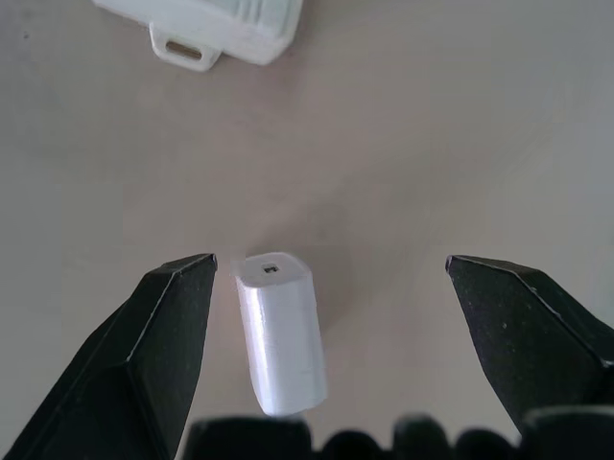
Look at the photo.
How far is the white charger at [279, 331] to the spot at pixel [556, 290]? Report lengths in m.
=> 0.08
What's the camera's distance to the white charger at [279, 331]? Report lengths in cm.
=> 12
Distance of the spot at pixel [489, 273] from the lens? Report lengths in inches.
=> 3
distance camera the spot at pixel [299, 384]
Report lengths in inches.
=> 5
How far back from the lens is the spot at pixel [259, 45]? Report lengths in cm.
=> 11
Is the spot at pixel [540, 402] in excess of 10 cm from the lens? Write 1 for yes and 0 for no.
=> 0
